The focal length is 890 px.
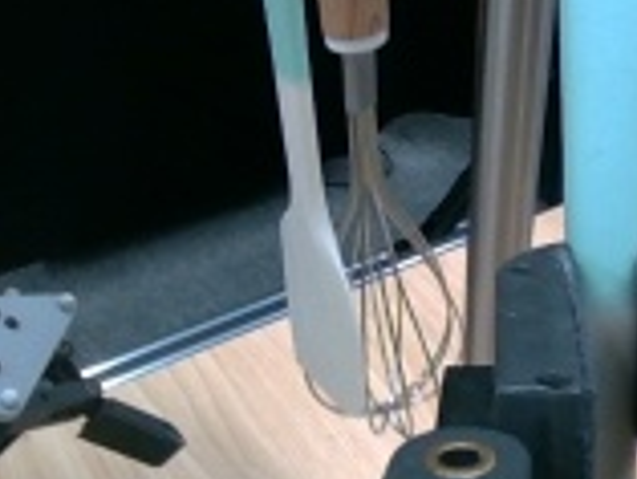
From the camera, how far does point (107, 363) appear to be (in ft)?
4.874

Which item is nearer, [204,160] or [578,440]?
[578,440]

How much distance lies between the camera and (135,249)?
165.6 centimetres

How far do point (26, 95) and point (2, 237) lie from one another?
237mm

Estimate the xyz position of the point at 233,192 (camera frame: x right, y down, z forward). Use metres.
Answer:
(-0.143, -0.084, 1.689)

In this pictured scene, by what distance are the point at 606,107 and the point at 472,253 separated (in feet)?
0.549

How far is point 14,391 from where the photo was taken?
33.1cm

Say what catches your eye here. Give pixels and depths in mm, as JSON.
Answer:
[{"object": "stand", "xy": [517, 22], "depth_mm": 205}]

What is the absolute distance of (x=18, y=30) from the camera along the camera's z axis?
133.2 centimetres

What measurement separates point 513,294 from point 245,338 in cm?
48.0

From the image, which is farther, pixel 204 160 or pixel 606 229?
pixel 204 160

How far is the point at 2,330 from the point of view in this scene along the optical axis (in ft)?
1.114

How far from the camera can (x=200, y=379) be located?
1.773ft

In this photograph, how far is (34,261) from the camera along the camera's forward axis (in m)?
1.547

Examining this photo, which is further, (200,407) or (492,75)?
(200,407)

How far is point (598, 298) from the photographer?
9.7cm

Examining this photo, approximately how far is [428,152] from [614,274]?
1.760 metres

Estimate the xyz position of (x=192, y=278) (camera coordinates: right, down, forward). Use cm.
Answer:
(-21.1, 7.0, 166.8)
